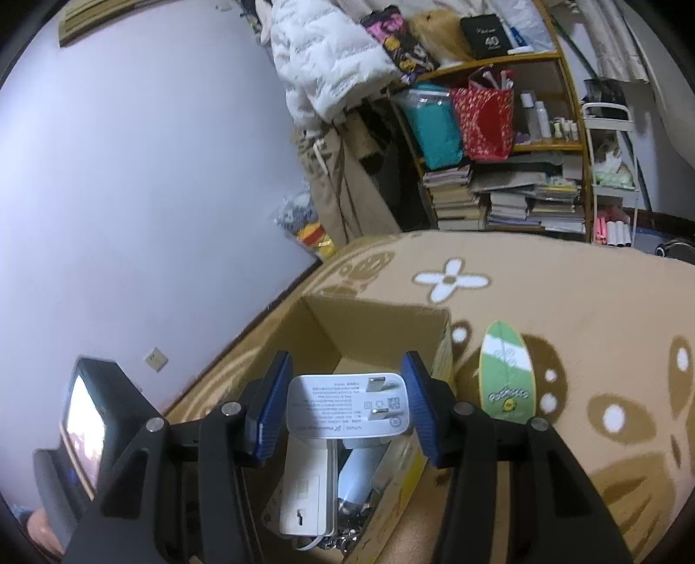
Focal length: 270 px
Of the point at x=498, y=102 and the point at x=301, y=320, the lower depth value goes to the point at x=301, y=320.
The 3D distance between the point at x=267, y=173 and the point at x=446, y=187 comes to 0.80 meters.
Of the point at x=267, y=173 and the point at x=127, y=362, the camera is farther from the point at x=267, y=173.
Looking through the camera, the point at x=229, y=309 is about 1.14 meters away.
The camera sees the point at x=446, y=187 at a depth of 0.93 meters.
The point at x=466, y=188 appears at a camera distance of 0.89 meters.
